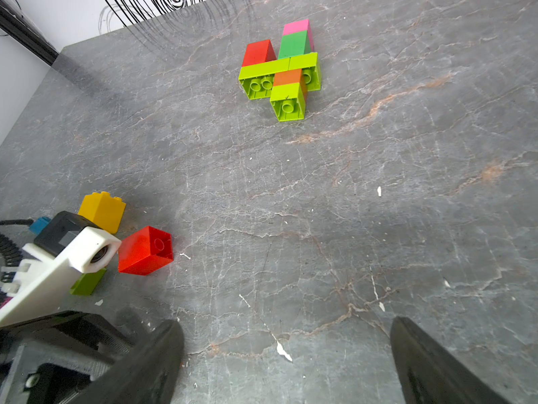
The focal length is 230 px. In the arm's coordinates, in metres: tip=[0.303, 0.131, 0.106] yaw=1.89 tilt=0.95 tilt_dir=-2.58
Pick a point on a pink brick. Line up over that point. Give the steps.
Pink brick: at (300, 26)
Going straight down, the gripper lands at: (325, 324)
Offset right in the image ≈ -0.004 m
Offset up in the image ≈ 0.303 m
Image right, in the arm's axes = (cos(yaw), sin(yaw)) = (cos(1.89), sin(1.89)) = (-0.314, 0.949)
Image up, in the arm's axes = (-sin(yaw), cos(yaw)) = (-0.949, -0.314)
Move = offset right * image right + offset up * image up = -0.004 * (-0.314, 0.949) + 0.303 * (-0.949, -0.314) = (-0.286, -0.099) m
Target = tip + move = (0.303, 0.131) + (-0.286, -0.099) = (0.017, 0.032) m
Distance to move = sqrt((-0.286)^2 + (-0.099)^2) = 0.303 m
Lined up before the move (within 0.02 m)? 0.303 >= 0.02, so no
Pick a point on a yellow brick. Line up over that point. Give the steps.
Yellow brick: at (101, 208)
Going straight down, the gripper lands at: (325, 324)
Offset right in the image ≈ -0.258 m
Offset up in the image ≈ 0.113 m
Image right, in the arm's axes = (cos(yaw), sin(yaw)) = (cos(1.89), sin(1.89)) = (-0.314, 0.949)
Image up, in the arm's axes = (-sin(yaw), cos(yaw)) = (-0.949, -0.314)
Move = offset right * image right + offset up * image up = -0.258 * (-0.314, 0.949) + 0.113 * (-0.949, -0.314) = (-0.026, -0.280) m
Target = tip + move = (0.303, 0.131) + (-0.026, -0.280) = (0.277, -0.149) m
Distance to move = sqrt((-0.026)^2 + (-0.280)^2) = 0.281 m
Lined up before the move (within 0.02 m)? 0.281 >= 0.02, so no
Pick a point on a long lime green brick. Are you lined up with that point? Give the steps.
Long lime green brick: at (305, 62)
Going straight down, the gripper lands at: (325, 324)
Offset right in the image ≈ -0.001 m
Offset up in the image ≈ 0.242 m
Image right, in the arm's axes = (cos(yaw), sin(yaw)) = (cos(1.89), sin(1.89)) = (-0.314, 0.949)
Image up, in the arm's axes = (-sin(yaw), cos(yaw)) = (-0.949, -0.314)
Move = offset right * image right + offset up * image up = -0.001 * (-0.314, 0.949) + 0.242 * (-0.949, -0.314) = (-0.229, -0.077) m
Target = tip + move = (0.303, 0.131) + (-0.229, -0.077) = (0.074, 0.054) m
Distance to move = sqrt((-0.229)^2 + (-0.077)^2) = 0.242 m
Lined up (within 0.02 m)? 0.242 >= 0.02, so no
